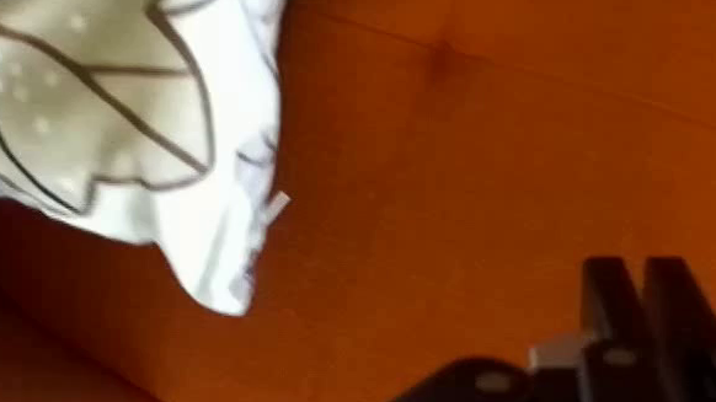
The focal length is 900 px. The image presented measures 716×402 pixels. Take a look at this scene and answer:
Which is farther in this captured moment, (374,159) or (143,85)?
(374,159)

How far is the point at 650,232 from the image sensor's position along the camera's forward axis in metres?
0.304

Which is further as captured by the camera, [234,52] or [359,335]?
[359,335]

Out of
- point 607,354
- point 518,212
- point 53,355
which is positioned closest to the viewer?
point 607,354

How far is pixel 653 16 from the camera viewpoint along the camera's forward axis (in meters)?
0.304

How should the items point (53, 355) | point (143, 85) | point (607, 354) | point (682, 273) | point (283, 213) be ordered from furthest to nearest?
1. point (53, 355)
2. point (283, 213)
3. point (143, 85)
4. point (682, 273)
5. point (607, 354)

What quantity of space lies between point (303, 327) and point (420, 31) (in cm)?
12.9

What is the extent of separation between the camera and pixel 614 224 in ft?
1.017

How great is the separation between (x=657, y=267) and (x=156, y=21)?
0.164m

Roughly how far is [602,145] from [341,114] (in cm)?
10.6

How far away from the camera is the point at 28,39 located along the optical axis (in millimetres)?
269

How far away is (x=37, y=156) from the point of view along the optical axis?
0.281 metres

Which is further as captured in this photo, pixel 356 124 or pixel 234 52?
pixel 356 124

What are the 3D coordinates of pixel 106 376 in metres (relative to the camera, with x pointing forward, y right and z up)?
(0.430, -0.113, -0.080)

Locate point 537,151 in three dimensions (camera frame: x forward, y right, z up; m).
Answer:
(0.325, 0.066, 0.018)

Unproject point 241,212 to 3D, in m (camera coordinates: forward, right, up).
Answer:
(0.305, -0.037, -0.004)

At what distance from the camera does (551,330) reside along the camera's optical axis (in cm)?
32.1

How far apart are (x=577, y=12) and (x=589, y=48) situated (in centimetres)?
1.4

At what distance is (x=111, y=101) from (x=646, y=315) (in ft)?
0.598

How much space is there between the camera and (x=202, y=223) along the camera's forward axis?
0.964 feet

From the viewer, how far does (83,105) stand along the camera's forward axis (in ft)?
0.897

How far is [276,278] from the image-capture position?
15.05 inches

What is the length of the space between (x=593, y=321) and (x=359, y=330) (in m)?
0.219
